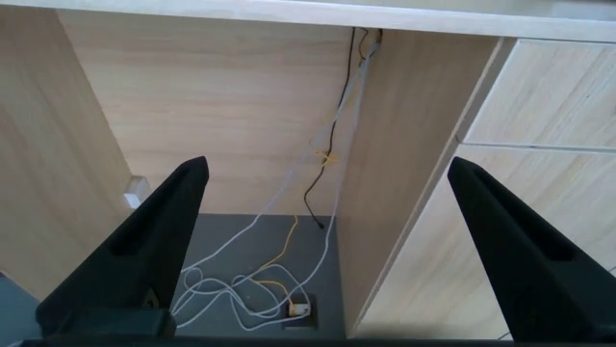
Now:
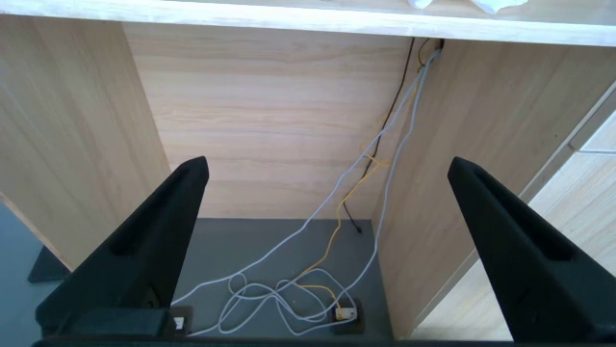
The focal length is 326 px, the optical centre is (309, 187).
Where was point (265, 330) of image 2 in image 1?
[216, 324]
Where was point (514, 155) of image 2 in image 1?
[421, 149]
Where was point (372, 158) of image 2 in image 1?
[323, 154]
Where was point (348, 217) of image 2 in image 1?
[309, 213]
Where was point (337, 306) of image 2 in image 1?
[289, 301]
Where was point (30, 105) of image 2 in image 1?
out of view
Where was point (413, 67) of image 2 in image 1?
[355, 61]
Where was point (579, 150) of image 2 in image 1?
[463, 143]
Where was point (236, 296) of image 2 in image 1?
[190, 291]
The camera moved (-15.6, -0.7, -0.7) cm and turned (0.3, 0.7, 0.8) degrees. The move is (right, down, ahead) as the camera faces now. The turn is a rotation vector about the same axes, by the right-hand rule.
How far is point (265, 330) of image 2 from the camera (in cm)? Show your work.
Same point in image 1: (216, 324)
Lens distortion: small
Corrected for the turn = (216, 324) rotated by (-0.3, -0.7, -0.8) degrees = (213, 328)
Disparity in x = 213 - 265 = -52 px
Pixels from centre = 213 - 309 = -96 px
Depth = (focal length × move right - pixels from centre × move ahead) / disparity = (326 × (-15.6) - (-96) × (-0.7)) / (-52) = (-5085.6 - 67.2) / (-52) = -5152.8 / (-52) = 99.1 cm
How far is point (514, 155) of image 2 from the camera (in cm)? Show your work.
Same point in image 1: (421, 149)
Lens distortion: small
Corrected for the turn = (421, 149) rotated by (-0.3, -0.7, -0.8) degrees = (416, 149)
Disparity in x = 416 - 514 = -98 px
Pixels from centre = 416 - 309 = 107 px
Depth = (focal length × move right - pixels from centre × move ahead) / disparity = (326 × (-15.6) - 107 × (-0.7)) / (-98) = (-5085.6 - (-74.9)) / (-98) = -5010.7 / (-98) = 51.1 cm
